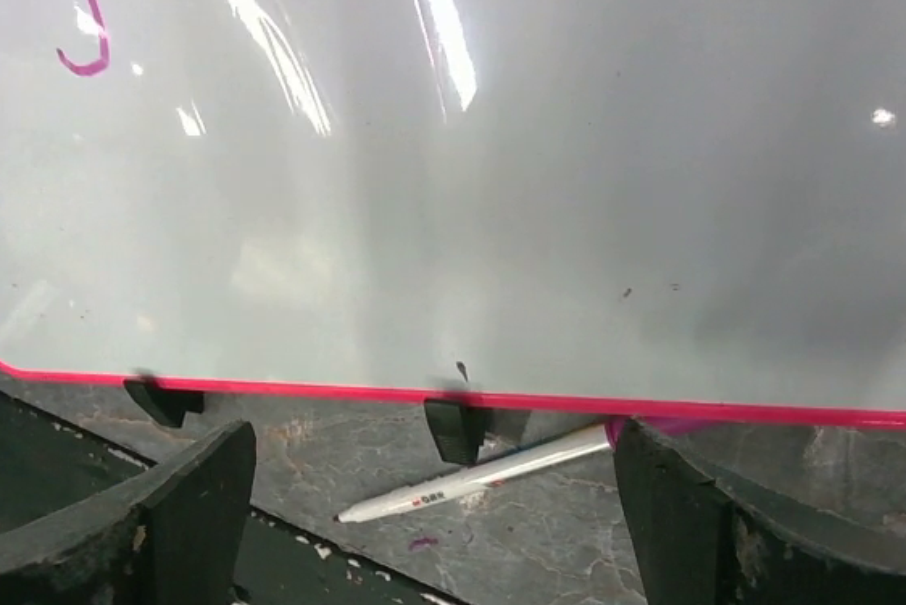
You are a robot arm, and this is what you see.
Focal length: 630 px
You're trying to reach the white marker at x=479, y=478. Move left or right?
right

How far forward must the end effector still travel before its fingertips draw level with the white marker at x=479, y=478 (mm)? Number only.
36

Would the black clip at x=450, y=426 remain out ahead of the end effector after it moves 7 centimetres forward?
No.

